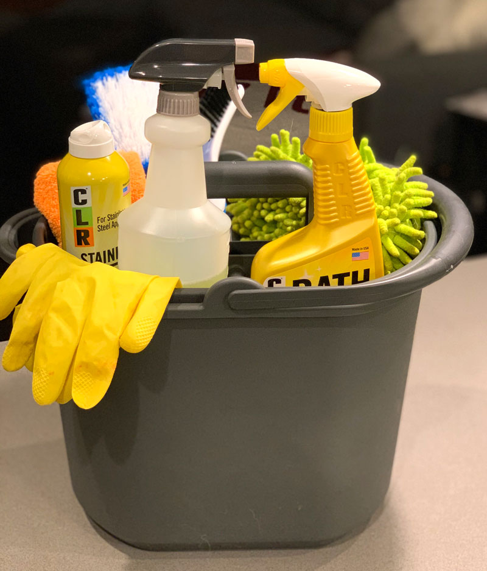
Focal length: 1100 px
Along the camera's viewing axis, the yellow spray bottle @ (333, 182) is 36.3 inches out.
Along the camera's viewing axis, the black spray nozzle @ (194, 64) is 34.1 inches out.
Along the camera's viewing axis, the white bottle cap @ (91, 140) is 36.3 inches out.
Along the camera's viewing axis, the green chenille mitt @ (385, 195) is 39.1 inches out.
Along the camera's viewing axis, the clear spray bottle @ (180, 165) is 34.6 inches out.
